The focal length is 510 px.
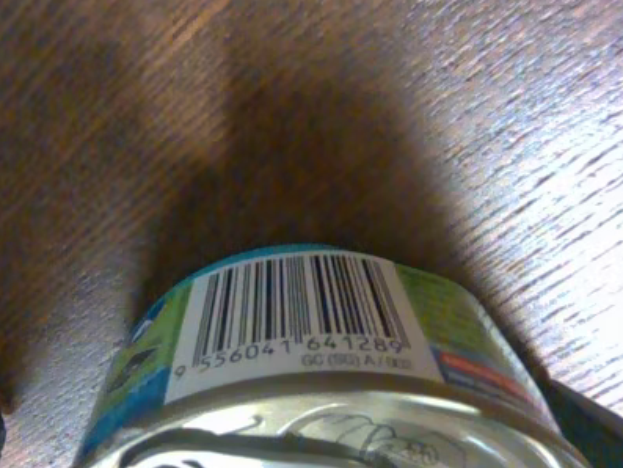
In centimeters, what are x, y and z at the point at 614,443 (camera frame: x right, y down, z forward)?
(4.1, 2.9, 7.3)

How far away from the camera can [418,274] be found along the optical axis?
2.94 inches

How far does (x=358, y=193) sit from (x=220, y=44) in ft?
0.096

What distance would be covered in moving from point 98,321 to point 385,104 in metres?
0.060

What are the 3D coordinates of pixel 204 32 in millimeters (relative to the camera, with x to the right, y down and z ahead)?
(-14, -27, 66)

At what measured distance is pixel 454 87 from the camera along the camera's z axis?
7.1 centimetres

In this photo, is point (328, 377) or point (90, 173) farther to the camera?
point (90, 173)

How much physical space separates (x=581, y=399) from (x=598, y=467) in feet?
0.059

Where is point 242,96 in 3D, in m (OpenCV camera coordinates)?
(-0.010, -0.019, 0.070)

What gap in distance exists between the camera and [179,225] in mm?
79

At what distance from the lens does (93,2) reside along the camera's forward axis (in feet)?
0.209

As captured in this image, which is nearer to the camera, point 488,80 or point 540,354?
point 488,80

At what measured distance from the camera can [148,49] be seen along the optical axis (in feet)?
0.219

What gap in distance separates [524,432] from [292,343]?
2.7 cm

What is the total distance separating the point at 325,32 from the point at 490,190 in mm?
34

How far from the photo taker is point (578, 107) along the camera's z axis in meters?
0.074

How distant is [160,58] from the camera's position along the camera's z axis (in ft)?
0.221

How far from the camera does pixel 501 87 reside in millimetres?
72

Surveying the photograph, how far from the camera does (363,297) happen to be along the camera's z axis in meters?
0.064

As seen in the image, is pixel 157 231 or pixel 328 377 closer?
pixel 328 377
